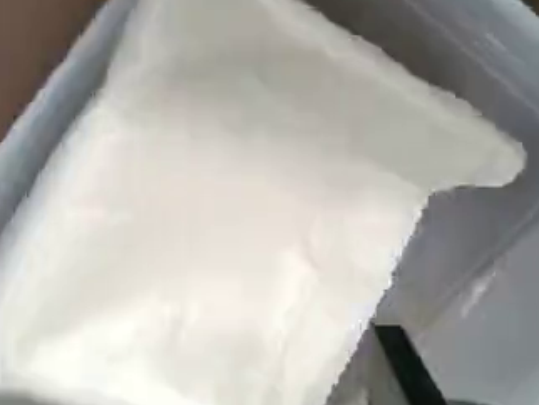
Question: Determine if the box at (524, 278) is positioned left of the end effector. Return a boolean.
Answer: False

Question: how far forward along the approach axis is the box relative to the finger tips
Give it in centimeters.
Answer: 16.6

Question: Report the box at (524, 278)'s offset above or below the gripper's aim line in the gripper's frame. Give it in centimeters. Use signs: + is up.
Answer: -4.7

